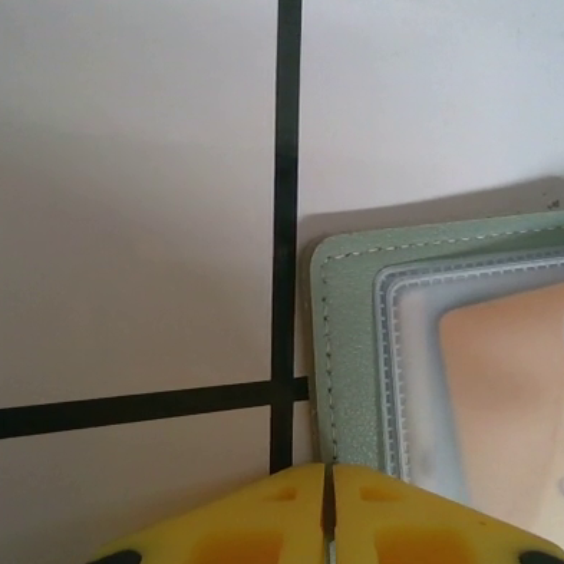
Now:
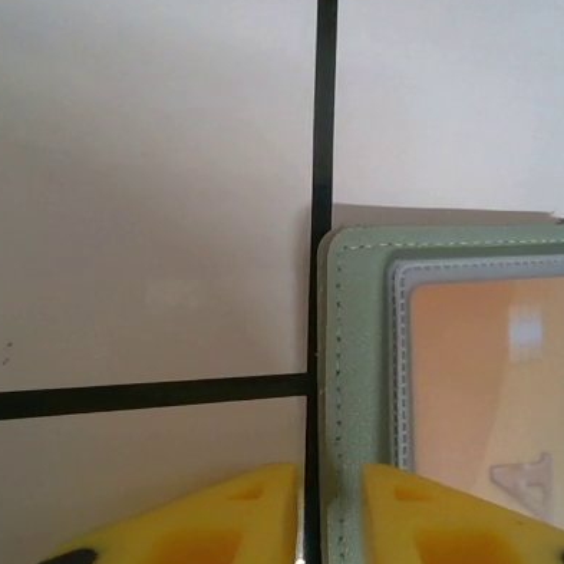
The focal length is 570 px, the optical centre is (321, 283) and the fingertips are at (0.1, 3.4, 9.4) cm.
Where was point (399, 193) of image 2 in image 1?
[376, 177]
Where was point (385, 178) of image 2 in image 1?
[359, 161]
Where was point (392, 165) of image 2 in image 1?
[367, 146]
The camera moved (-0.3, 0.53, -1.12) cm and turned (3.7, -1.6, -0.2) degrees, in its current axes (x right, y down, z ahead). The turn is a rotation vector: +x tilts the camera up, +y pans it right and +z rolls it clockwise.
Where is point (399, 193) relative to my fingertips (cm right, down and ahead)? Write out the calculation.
Same point in image 1: (376, 177)
Lens distortion: small
With the camera's turn undone = (376, 177) rotated by (-3.7, 1.6, 0.2) degrees = (392, 215)
Shift in y = 215 − 193 = 22 px
Pixels from centre = 215 − 283 = -68 px
Depth = (focal length × move down − pixels from centre × move ahead) ÷ shift = (570 × 0.53 − (-68) × (-1.12)) ÷ 22 = (302.1 − 76.16) ÷ 22 = 225.94 ÷ 22 = 10.3 cm
Right of the camera = (x − centre x) × depth ÷ focal length = (399 − 321) × 10.3 ÷ 570 = 1.4 cm
Down from the camera = (y − centre y) × depth ÷ focal length = (193 − 283) × 10.3 ÷ 570 = -1.6 cm
From the fingertips = (right, down, depth) − fingertips = (1.4, -1.6, 10.3) − (0.1, 3.4, 9.4) = (1.3, -5.0, 0.9) cm
Between the fingers? no
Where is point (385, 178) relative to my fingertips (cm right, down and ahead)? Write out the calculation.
Same point in image 1: (359, 161)
Lens distortion: small
With the camera's turn undone = (359, 161) rotated by (-3.7, 1.6, 0.2) degrees = (375, 199)
Shift in y = 199 − 178 = 21 px
Pixels from centre = 199 − 283 = -84 px
Depth = (focal length × move down − pixels from centre × move ahead) ÷ shift = (570 × 0.53 − (-84) × (-1.12)) ÷ 21 = (302.1 − 94.08) ÷ 21 = 208.02 ÷ 21 = 9.9 cm
Right of the camera = (x − centre x) × depth ÷ focal length = (385 − 321) × 9.9 ÷ 570 = 1.1 cm
Down from the camera = (y − centre y) × depth ÷ focal length = (178 − 283) × 9.9 ÷ 570 = -1.8 cm
From the fingertips = (right, down, depth) − fingertips = (1.1, -1.8, 9.9) − (0.1, 3.4, 9.4) = (1.0, -5.2, 0.5) cm
Between the fingers? no
